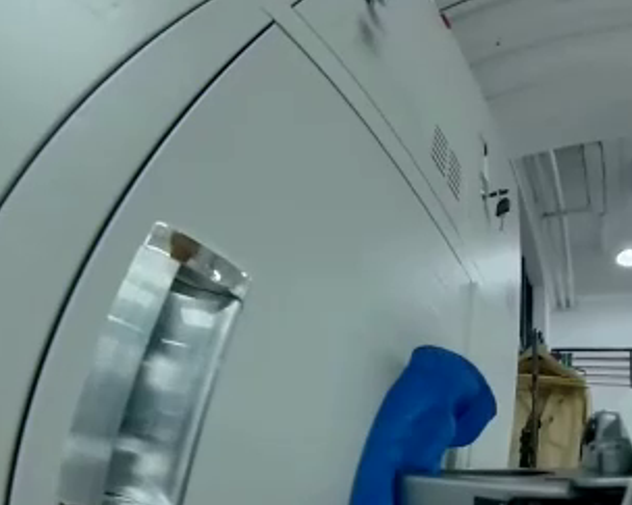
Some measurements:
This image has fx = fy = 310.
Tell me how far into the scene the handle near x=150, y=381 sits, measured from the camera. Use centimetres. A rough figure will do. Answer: 9 centimetres
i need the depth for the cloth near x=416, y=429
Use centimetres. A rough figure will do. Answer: 16 centimetres
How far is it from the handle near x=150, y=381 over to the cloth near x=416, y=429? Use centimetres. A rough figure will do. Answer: 15 centimetres
